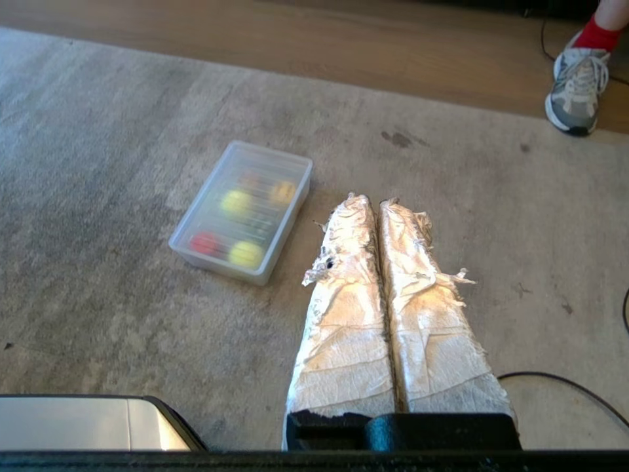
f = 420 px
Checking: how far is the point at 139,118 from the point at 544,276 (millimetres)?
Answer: ~960 millimetres
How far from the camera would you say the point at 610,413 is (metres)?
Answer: ~0.637 metres
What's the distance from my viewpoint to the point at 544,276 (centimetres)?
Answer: ~75.8 centimetres
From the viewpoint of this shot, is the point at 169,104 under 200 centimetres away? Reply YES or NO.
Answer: YES
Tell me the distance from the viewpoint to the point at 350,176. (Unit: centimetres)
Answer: ~90.7 centimetres
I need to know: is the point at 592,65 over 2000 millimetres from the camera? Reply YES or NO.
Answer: NO
